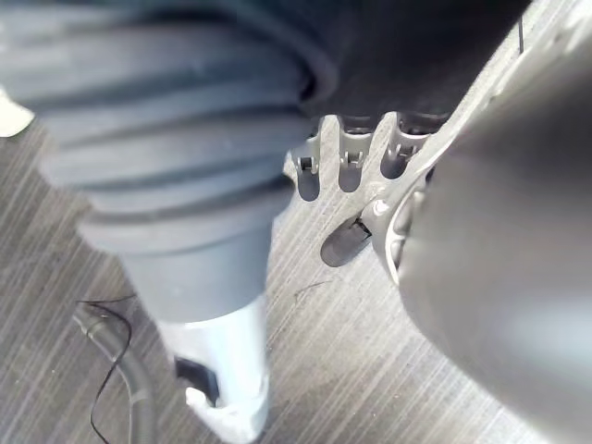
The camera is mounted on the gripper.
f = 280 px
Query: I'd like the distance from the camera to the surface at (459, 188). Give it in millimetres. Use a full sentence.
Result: From where the picture was taken, the surface at (459, 188) is about 125 millimetres away.
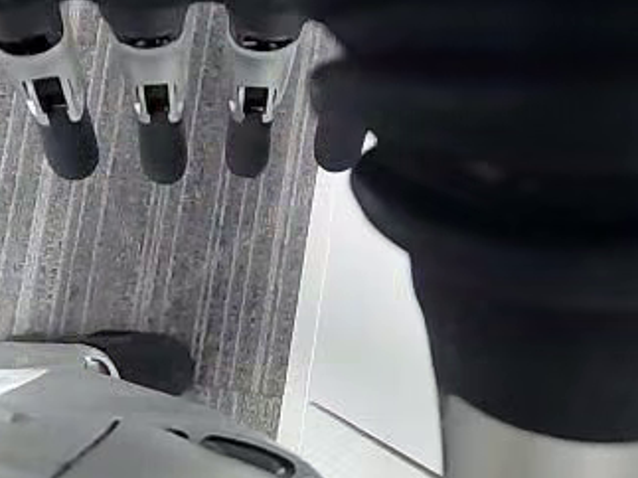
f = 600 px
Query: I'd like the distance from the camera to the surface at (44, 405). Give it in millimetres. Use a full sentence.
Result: From where the picture was taken, the surface at (44, 405) is about 82 millimetres away.
